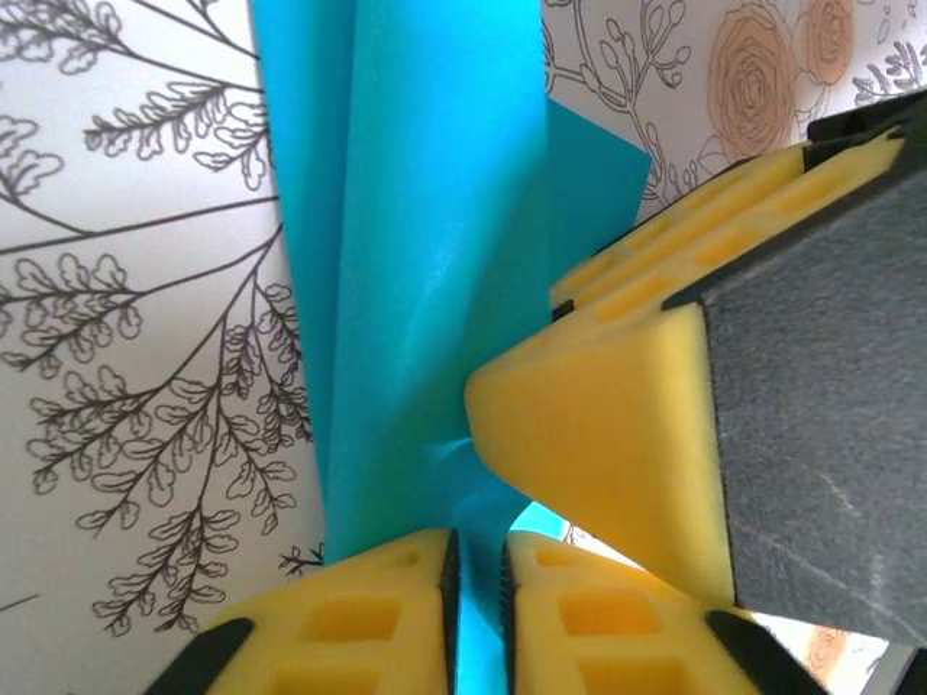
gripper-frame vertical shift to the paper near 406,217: 2 inches up
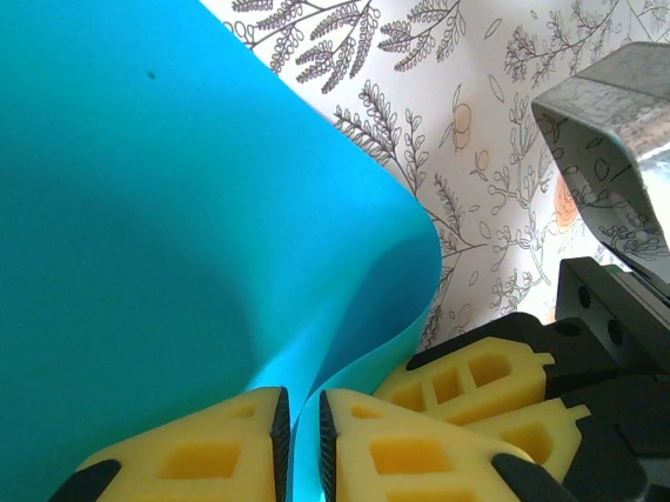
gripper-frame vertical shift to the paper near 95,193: 2 inches up
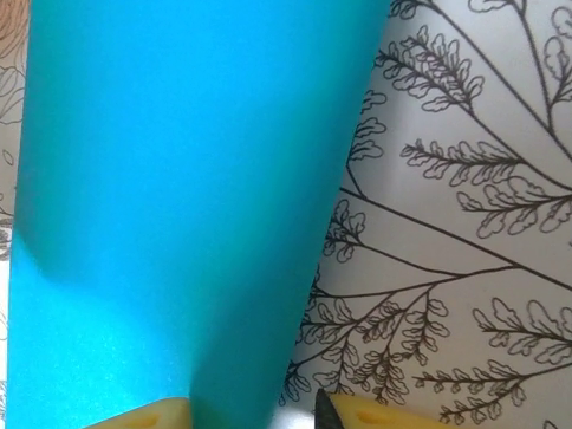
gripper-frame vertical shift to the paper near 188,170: 2 inches up
